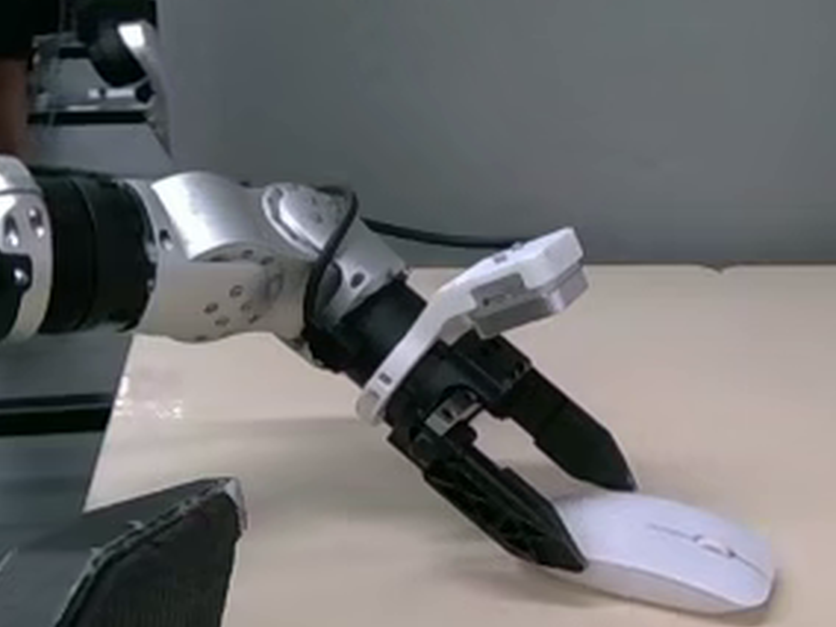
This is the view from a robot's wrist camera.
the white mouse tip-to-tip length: 88mm.
